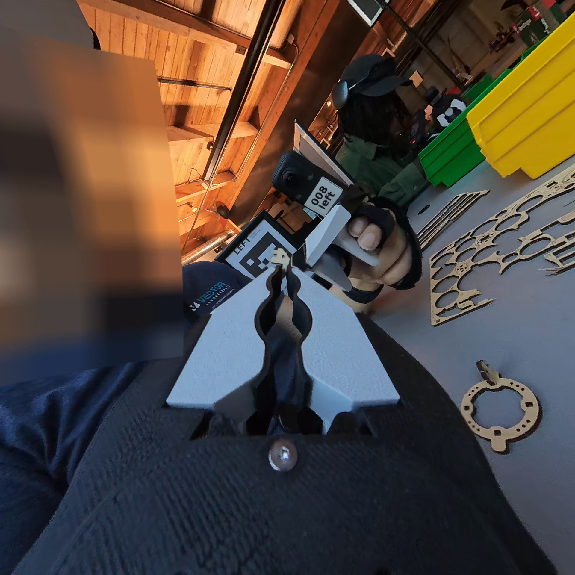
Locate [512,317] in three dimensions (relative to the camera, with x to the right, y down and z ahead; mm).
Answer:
(173, 23, 186)

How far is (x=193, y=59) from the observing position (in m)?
3.032

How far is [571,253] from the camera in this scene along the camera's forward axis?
0.183 meters

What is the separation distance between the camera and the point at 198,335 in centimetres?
8.5

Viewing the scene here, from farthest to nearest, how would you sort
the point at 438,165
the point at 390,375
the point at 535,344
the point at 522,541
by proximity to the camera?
the point at 438,165, the point at 535,344, the point at 390,375, the point at 522,541

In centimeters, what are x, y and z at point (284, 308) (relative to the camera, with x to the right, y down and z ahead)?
(-0.6, 4.3, 49.3)

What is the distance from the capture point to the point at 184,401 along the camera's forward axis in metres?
0.065

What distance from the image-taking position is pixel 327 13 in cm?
369.0

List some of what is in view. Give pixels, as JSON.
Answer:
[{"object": "flat wooden ring", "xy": [500, 411]}]

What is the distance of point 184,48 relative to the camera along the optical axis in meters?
2.856

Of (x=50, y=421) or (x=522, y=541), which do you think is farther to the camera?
(x=50, y=421)

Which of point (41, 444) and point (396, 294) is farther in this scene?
point (396, 294)

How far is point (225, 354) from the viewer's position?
0.257 feet

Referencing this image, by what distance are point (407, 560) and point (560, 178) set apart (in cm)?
39.0

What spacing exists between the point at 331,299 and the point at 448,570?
7.6 centimetres

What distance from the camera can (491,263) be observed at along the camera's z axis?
0.250 metres

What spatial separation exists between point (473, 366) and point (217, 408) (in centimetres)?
20.0

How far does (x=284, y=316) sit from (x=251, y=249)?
0.443m
